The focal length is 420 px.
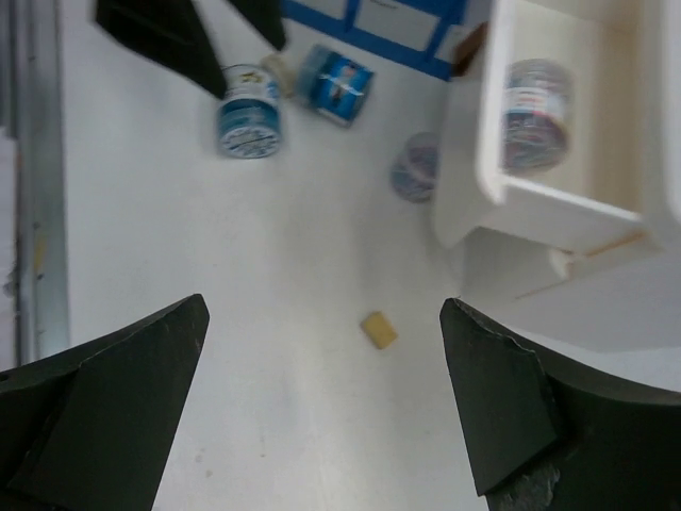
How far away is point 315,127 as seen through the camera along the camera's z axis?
48.0cm

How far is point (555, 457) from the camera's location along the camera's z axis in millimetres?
73

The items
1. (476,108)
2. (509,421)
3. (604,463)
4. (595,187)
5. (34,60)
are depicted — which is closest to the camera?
(604,463)

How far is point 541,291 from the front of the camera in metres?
0.377

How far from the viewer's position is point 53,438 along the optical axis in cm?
7.1

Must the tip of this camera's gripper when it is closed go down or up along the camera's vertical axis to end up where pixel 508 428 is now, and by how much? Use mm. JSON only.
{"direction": "down", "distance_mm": 21}

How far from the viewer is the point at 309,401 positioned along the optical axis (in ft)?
1.296

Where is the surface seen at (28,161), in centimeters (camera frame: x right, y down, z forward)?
(-31.8, -10.2, 41.9)

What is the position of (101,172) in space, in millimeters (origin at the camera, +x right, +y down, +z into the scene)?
(-243, -90, 420)

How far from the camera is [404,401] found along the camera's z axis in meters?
0.411

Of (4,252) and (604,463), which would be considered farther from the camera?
(4,252)

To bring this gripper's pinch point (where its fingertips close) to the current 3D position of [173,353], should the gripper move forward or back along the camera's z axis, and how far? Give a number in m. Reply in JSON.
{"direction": "back", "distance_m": 0.027}

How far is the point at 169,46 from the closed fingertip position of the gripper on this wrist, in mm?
212

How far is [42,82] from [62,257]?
21.0 centimetres

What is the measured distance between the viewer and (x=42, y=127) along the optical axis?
1.428 feet

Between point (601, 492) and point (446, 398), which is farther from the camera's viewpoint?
point (446, 398)

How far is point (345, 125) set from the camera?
0.466m

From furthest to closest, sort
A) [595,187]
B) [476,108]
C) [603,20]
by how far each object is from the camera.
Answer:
[603,20] → [595,187] → [476,108]

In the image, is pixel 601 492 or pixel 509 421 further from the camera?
pixel 509 421

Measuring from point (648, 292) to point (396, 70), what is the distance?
37.4 cm

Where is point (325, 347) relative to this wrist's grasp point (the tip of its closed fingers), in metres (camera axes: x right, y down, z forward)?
(-0.009, 0.068, 0.262)

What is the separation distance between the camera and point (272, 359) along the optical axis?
0.400 m

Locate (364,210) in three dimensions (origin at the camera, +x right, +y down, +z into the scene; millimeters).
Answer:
(26, -57, 461)

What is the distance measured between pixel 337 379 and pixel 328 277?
0.336 ft

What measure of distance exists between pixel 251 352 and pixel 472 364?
12.24 inches

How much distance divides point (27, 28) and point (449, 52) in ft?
1.595

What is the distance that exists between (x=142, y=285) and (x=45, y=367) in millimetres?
340
